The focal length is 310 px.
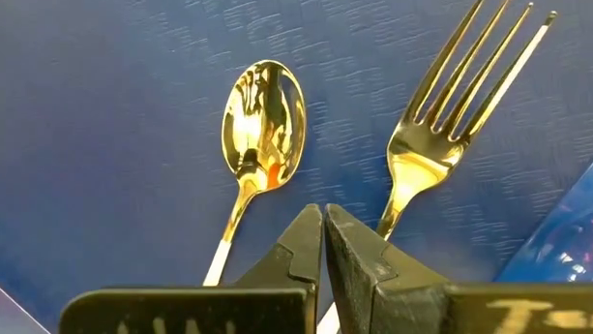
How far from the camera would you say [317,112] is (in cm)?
13.4

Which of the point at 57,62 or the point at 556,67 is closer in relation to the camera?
the point at 556,67

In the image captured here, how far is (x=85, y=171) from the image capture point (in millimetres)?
168

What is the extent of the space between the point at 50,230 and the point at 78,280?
33mm

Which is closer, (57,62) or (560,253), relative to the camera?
(560,253)

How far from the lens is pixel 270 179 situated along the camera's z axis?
13.5 cm

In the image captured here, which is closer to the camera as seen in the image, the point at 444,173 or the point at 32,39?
the point at 444,173

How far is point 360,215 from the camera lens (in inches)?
5.22

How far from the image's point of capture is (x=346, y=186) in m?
0.133

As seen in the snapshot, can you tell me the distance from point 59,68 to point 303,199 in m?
0.149

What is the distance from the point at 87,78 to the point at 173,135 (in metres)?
0.059

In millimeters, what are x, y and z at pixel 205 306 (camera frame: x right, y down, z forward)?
(-10, 15, 33)

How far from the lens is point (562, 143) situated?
0.114 m

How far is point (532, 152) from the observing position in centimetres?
11.6

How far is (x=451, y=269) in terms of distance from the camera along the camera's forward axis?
126mm

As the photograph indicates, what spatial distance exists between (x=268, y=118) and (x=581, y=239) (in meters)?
0.127

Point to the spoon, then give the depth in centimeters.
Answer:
(259, 128), 13.1 centimeters

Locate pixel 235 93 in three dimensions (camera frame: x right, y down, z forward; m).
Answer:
(-0.026, -0.031, 0.134)
